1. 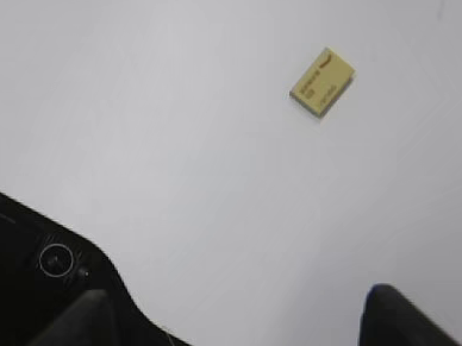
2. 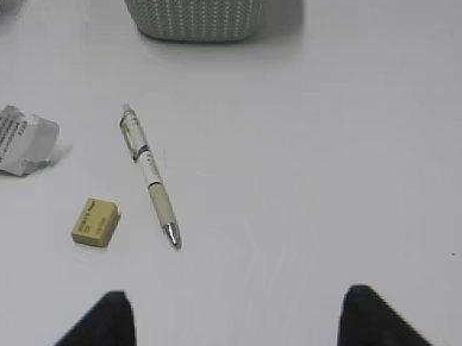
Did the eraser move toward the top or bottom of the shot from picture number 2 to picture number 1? Top
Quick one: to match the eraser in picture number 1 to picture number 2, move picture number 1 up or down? Down
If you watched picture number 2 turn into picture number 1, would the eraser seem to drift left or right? Right
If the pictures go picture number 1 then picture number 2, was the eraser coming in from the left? No
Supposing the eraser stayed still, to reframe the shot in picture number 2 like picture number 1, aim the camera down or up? Down
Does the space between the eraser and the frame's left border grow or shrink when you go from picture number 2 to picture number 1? Grow
